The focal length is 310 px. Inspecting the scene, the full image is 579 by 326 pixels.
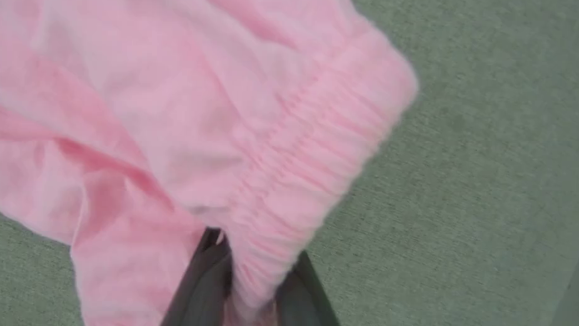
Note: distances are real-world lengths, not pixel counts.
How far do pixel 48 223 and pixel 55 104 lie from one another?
5.6cm

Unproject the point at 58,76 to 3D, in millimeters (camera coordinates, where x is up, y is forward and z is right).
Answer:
(39, 125, -103)

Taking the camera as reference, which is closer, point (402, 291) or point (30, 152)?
point (30, 152)

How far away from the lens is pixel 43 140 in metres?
0.129

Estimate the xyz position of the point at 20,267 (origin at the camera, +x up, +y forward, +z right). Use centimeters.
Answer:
(-5.9, 15.2, -15.0)

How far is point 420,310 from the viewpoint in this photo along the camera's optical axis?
0.196m

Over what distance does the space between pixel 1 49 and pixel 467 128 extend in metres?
0.247

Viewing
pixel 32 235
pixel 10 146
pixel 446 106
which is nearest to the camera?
pixel 10 146

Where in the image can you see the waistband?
(314, 146)

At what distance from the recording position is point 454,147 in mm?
191

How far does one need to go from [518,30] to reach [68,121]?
257 mm

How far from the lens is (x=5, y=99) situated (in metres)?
0.123

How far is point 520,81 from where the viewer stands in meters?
0.201

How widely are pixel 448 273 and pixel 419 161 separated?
7.3cm

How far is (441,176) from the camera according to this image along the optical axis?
0.625ft

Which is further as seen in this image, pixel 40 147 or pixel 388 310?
pixel 388 310

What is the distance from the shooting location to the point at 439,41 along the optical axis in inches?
7.31

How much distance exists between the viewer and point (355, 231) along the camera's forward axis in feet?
0.594
